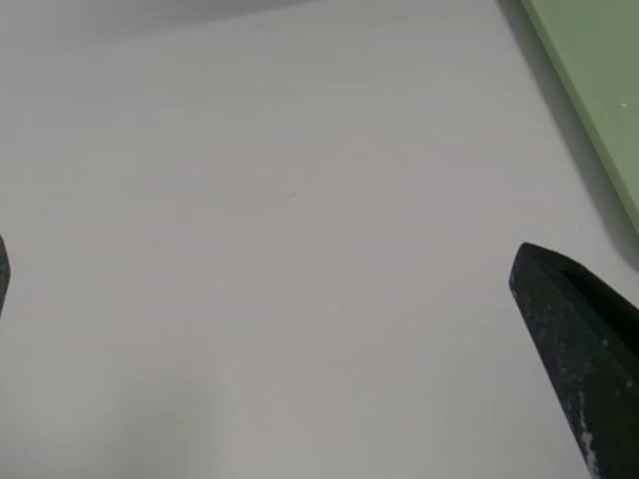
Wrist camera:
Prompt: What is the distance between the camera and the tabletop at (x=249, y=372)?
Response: 29.3 centimeters

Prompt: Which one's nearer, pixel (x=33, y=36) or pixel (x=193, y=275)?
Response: pixel (x=193, y=275)

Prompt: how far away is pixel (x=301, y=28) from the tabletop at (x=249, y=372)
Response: 20.5 centimeters

